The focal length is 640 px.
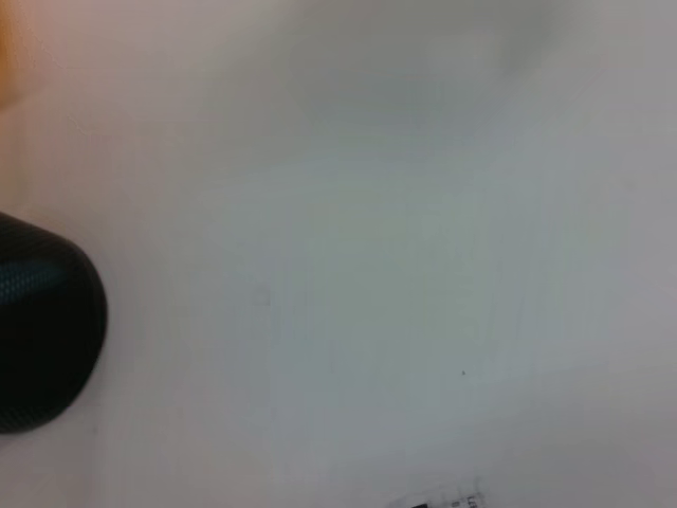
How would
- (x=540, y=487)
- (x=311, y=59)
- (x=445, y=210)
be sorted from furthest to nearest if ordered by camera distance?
1. (x=311, y=59)
2. (x=445, y=210)
3. (x=540, y=487)

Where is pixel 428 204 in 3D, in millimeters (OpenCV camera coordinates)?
(33, -18, 218)

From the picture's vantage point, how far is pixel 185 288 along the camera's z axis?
23.4 cm

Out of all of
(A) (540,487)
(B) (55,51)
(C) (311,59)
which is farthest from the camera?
(B) (55,51)

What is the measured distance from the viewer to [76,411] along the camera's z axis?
0.234 metres

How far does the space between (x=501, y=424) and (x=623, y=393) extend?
0.118 feet

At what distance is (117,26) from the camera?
26.9 centimetres

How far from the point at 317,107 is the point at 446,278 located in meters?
0.080

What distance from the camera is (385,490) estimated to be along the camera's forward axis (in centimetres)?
20.1

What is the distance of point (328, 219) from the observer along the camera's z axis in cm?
22.6

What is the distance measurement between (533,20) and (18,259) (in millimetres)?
187

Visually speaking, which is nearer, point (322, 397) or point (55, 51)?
point (322, 397)

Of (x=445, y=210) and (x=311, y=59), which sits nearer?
(x=445, y=210)

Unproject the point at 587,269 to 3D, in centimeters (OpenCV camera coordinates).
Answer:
(7.9, 0.4, 20.0)

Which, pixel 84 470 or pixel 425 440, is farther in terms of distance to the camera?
pixel 84 470

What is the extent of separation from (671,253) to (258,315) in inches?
5.21

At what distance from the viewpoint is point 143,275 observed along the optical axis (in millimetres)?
239

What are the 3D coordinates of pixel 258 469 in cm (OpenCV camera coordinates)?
(-2.4, 7.0, 21.2)

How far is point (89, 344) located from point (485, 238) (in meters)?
0.141

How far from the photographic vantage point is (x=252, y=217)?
0.766 feet

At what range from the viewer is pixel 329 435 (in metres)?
0.209

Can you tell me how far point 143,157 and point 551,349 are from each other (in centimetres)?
16.4

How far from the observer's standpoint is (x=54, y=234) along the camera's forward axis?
0.241 m
